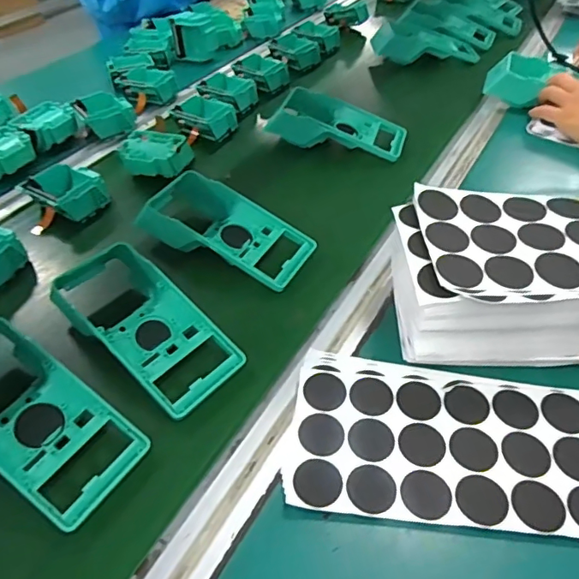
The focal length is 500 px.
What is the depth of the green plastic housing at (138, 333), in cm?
44.5
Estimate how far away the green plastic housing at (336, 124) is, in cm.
69.4
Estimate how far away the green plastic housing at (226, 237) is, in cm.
54.1
